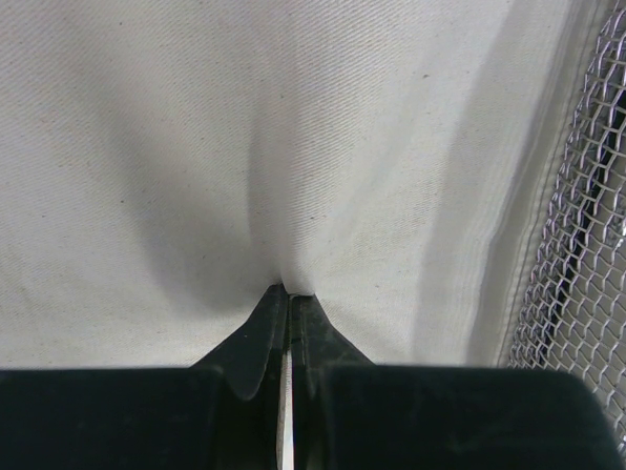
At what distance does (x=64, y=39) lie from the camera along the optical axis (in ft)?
0.302

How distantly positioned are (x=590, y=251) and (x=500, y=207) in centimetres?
3.6

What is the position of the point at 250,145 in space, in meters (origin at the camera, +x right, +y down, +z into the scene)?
(-0.016, -0.022, 0.114)

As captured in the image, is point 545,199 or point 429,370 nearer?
point 429,370

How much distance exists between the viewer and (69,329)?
132 millimetres

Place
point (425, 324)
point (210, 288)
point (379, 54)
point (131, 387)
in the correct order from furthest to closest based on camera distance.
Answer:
point (425, 324), point (210, 288), point (379, 54), point (131, 387)

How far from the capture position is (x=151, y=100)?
10.3cm

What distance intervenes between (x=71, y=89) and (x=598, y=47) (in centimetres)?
13.5

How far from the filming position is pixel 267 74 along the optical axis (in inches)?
4.14

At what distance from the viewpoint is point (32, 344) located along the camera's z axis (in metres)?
0.131

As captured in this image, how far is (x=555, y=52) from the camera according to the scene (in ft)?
0.406

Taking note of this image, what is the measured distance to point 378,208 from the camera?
0.136 metres

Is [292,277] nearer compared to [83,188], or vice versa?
[83,188]

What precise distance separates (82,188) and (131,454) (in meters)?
0.096

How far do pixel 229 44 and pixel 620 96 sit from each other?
109 millimetres

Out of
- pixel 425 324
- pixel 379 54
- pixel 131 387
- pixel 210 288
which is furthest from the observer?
pixel 425 324

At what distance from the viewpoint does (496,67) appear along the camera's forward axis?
0.123 meters

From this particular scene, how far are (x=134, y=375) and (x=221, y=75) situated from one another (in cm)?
8.5

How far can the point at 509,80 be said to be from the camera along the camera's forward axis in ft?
0.411

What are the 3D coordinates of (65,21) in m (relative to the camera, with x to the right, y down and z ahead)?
(-0.051, -0.044, 0.090)

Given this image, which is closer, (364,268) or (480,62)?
(480,62)

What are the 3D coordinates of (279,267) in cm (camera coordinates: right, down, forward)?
(-1.0, 1.0, 13.6)

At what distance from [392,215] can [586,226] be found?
0.222ft
